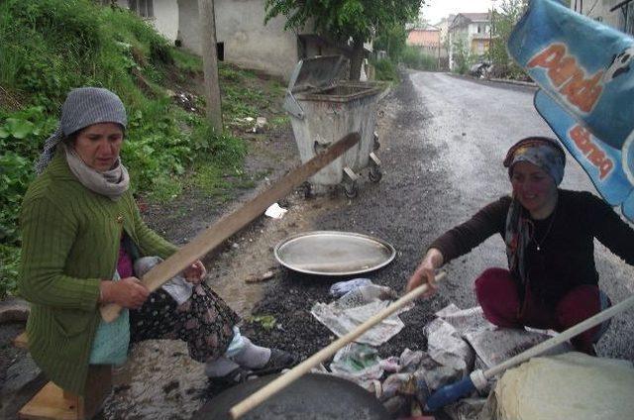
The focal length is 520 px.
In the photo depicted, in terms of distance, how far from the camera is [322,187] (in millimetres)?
7316

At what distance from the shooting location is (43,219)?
7.37ft

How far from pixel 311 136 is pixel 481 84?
80.2 feet

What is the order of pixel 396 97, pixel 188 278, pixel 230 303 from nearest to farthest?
pixel 188 278 → pixel 230 303 → pixel 396 97

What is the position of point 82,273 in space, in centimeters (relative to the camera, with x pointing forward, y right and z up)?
(242, -109, -30)

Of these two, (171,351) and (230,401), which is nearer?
(230,401)

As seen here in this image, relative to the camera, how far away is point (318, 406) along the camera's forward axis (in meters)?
2.13

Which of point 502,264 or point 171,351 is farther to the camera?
point 502,264

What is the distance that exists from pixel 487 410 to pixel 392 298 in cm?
180

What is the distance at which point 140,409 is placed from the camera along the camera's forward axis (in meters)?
3.09

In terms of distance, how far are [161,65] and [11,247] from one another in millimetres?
8724

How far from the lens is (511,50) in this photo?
2174 mm

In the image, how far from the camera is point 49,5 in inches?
324

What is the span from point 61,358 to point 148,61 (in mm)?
10153

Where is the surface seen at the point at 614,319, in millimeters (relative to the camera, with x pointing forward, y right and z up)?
(3840, 2189, -805)

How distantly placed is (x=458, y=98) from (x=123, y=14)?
13347 millimetres

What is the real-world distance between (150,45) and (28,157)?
726 cm

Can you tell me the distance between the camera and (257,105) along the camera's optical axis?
13.0m

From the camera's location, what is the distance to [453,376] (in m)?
2.90

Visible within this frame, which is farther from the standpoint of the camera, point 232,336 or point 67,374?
point 232,336

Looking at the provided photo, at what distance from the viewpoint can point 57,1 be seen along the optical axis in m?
8.41

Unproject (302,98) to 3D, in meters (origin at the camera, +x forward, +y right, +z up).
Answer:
(6.86, -0.19, 1.46)

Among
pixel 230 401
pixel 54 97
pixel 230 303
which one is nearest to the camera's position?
pixel 230 401
